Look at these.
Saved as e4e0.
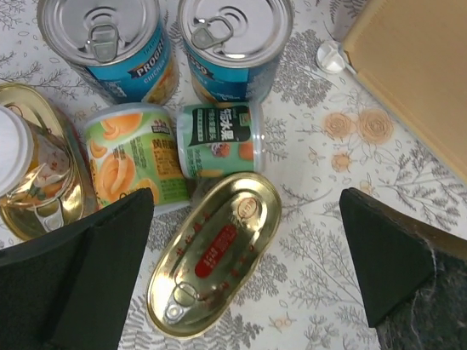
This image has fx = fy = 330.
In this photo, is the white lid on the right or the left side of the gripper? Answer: left
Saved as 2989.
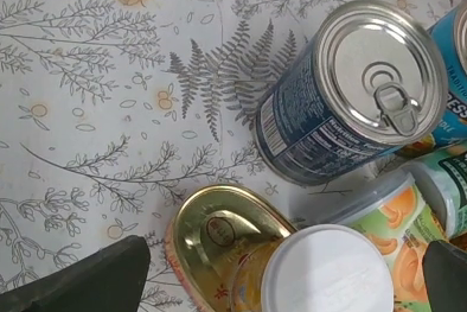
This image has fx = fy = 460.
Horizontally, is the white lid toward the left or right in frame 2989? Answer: right
